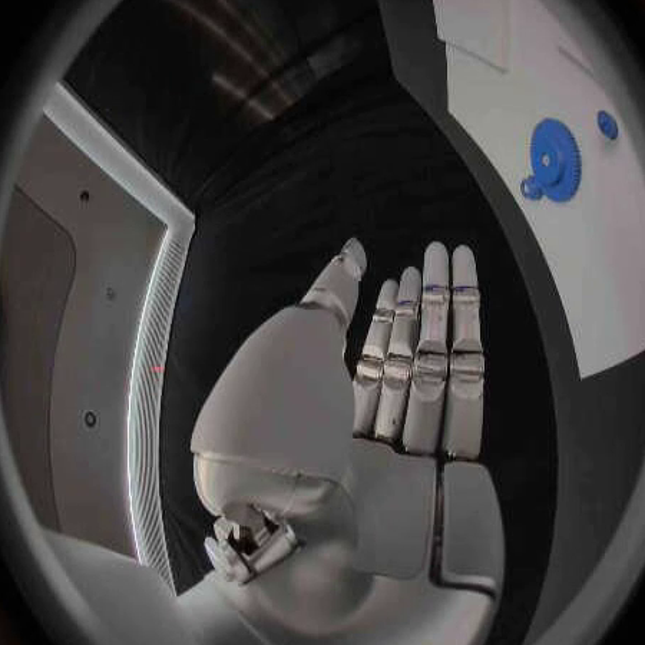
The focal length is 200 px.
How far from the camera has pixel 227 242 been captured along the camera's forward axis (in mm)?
1050

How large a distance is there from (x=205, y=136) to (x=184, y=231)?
0.639 m

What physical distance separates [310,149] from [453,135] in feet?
3.014

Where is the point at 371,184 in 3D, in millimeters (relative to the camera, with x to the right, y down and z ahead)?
(195, -451, 709)

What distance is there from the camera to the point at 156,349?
117.2cm

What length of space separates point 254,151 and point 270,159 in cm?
11.1

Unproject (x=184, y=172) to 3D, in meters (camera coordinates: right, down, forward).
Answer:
(-0.930, -0.795, 0.985)

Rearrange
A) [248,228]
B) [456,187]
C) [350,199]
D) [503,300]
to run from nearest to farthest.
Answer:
[503,300], [456,187], [350,199], [248,228]

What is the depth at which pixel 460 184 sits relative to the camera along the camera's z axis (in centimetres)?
52.4

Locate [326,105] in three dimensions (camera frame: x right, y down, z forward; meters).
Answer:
(0.005, -0.945, 0.823)

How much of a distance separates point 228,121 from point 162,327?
3.951ft

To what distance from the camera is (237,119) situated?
0.811 m

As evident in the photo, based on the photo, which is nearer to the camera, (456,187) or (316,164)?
(456,187)

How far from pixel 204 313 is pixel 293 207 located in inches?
26.53

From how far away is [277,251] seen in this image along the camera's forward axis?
2.760 ft

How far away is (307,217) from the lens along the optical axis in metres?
0.812

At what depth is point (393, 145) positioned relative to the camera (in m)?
0.706

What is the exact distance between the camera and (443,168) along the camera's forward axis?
1.875ft

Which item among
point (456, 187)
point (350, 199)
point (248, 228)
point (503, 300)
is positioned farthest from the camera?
point (248, 228)

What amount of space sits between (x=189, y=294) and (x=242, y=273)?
0.547 m

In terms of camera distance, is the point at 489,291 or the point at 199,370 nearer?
the point at 489,291

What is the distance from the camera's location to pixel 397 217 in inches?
24.82
